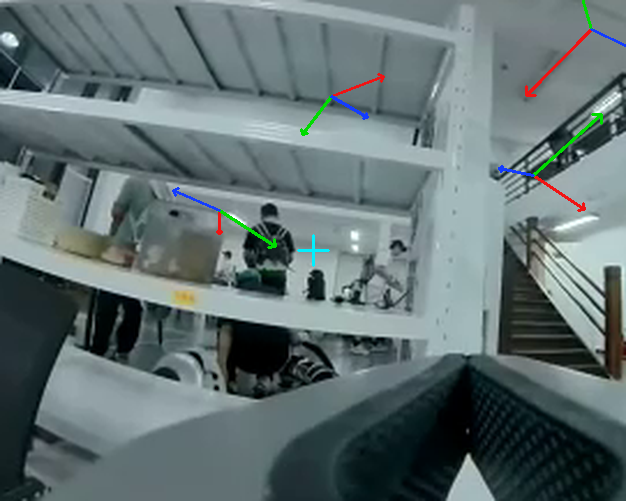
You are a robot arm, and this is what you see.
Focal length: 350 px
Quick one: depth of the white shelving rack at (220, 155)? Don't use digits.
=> One hundred seventeen centimetres
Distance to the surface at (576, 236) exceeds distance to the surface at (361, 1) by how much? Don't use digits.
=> Two hundred forty-seven centimetres
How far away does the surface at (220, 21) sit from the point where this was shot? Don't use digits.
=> One hundred seven centimetres
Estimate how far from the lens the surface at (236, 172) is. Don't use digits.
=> One hundred thirty-two centimetres
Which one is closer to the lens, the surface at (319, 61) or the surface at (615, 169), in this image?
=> The surface at (319, 61)
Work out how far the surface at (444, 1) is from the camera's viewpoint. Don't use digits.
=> One hundred sixty-six centimetres
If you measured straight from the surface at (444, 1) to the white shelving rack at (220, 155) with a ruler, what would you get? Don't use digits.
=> One hundred sixty-four centimetres
